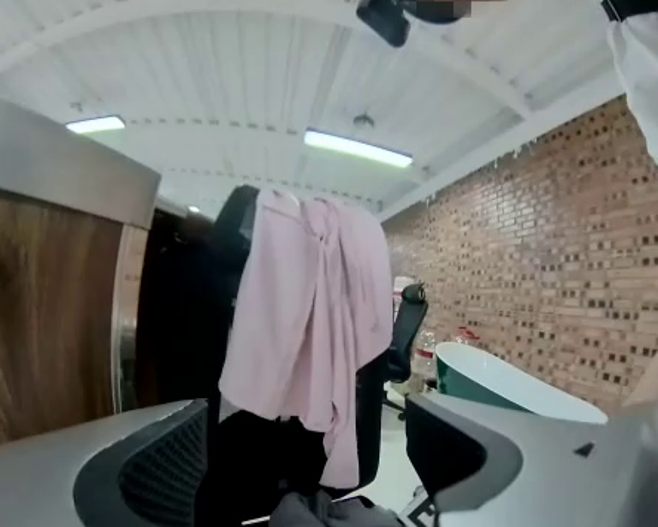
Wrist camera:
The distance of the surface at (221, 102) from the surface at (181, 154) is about 160 cm.
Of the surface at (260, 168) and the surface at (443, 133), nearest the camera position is the surface at (443, 133).
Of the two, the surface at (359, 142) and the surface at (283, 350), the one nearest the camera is the surface at (283, 350).
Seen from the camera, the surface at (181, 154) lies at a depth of 315 cm.
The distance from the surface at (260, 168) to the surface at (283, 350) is 394 cm.
